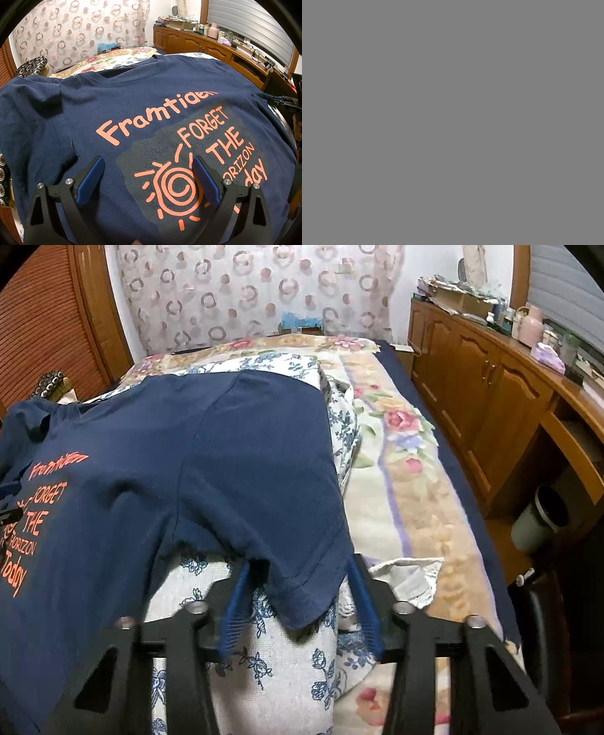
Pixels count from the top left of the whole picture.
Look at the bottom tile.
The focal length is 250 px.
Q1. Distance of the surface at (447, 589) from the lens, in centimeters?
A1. 33.6 cm

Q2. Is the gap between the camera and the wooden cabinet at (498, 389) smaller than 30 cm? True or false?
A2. false

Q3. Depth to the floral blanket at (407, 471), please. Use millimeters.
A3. 516 mm

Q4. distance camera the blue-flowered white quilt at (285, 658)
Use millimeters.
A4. 110 mm

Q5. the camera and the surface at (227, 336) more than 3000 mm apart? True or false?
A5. false

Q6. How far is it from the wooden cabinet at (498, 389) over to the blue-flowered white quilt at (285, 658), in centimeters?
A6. 118.1 cm

